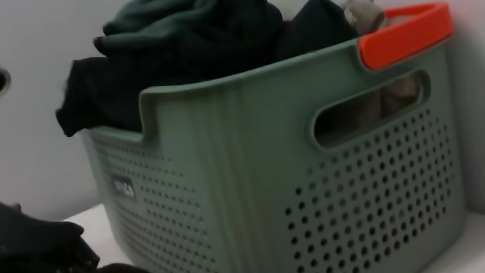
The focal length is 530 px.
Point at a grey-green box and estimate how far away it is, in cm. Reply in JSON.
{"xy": [330, 189], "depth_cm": 37.8}
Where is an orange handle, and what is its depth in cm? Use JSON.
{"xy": [408, 31], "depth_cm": 40.3}
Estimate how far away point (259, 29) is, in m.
0.51
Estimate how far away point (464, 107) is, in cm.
49.4
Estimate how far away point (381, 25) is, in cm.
48.4
